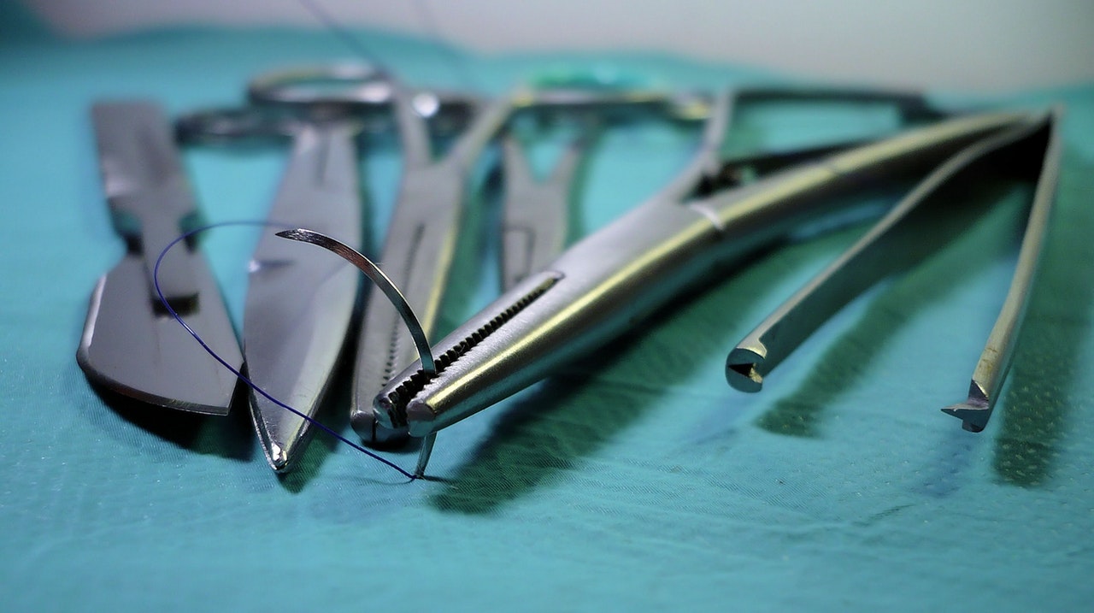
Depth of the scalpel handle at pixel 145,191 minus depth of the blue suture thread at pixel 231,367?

by 3.1 centimeters

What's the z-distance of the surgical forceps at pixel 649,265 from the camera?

Depth: 12.1 centimeters.

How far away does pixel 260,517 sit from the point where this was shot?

10.4 centimeters.

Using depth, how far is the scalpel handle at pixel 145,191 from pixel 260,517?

I get 5.1 centimeters.

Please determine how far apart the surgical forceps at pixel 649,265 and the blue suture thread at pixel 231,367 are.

3.4 centimeters or so.

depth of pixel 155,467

Maybe 10.7 centimeters.

